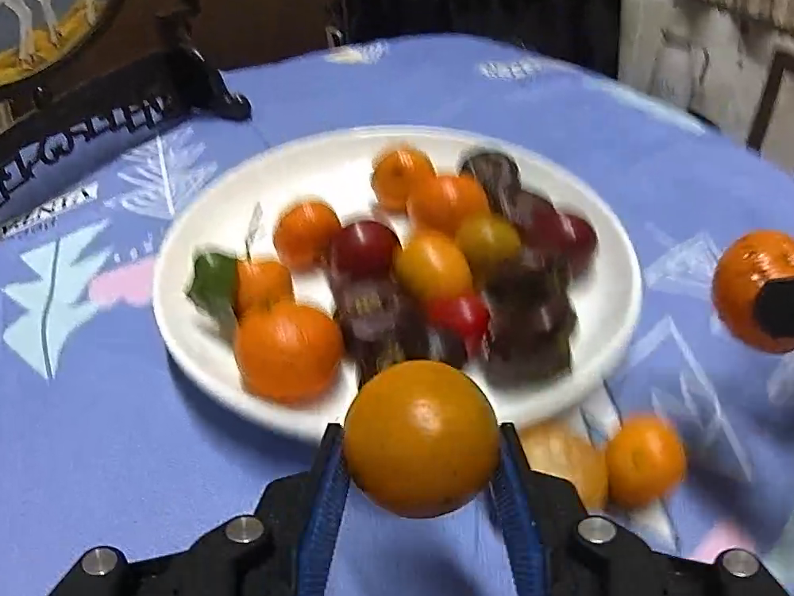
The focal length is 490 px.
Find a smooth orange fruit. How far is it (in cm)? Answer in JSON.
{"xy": [422, 436], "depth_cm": 10.0}
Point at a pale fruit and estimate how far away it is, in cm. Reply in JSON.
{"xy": [564, 462], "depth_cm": 16.4}
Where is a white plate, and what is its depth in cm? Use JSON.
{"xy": [618, 262], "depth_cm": 24.8}
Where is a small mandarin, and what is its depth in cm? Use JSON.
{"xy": [643, 459], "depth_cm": 16.2}
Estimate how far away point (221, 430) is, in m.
0.20
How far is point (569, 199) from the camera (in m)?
0.30
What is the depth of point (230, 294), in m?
0.20
